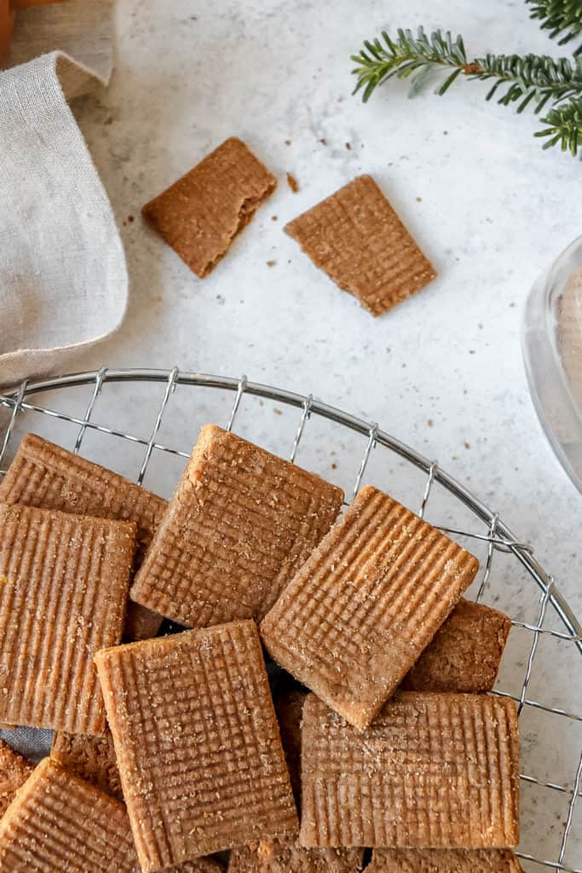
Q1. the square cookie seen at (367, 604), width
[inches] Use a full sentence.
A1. To fit around the square cookie seen at (367, 604), the fingers should spread 1.9 in.

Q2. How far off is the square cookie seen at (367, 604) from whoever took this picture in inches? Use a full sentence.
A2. Looking through the camera, the square cookie seen at (367, 604) is about 18.0 in away.

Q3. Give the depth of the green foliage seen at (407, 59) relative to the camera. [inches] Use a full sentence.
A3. The distance between the lens and the green foliage seen at (407, 59) is 20.1 in.

